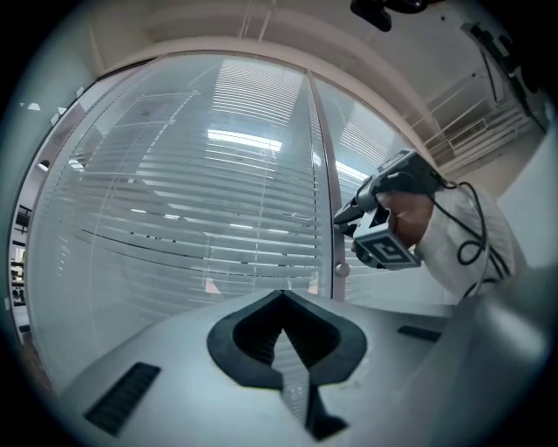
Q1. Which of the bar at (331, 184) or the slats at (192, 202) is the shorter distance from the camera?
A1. The slats is closer to the camera.

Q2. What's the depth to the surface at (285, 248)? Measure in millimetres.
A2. About 259mm from the camera.

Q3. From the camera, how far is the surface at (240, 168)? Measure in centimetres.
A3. Somewhere near 27.3cm.

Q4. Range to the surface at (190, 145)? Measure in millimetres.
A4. Approximately 250mm.

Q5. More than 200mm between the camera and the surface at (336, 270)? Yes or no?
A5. yes

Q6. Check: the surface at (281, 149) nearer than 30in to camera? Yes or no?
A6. yes

